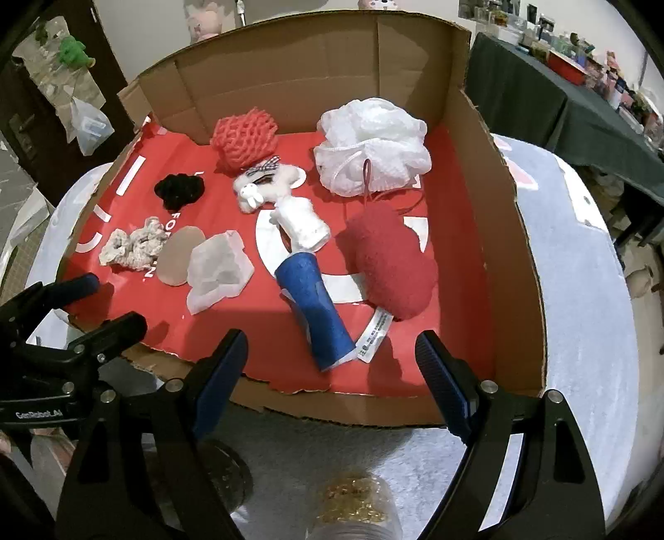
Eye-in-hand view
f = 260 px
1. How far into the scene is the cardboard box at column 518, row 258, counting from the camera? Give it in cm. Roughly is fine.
approximately 10 cm
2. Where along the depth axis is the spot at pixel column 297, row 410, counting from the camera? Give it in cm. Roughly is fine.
approximately 11 cm
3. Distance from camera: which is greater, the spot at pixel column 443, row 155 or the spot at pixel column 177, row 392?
the spot at pixel column 443, row 155
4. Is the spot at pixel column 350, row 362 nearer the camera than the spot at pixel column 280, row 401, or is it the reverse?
the spot at pixel column 280, row 401
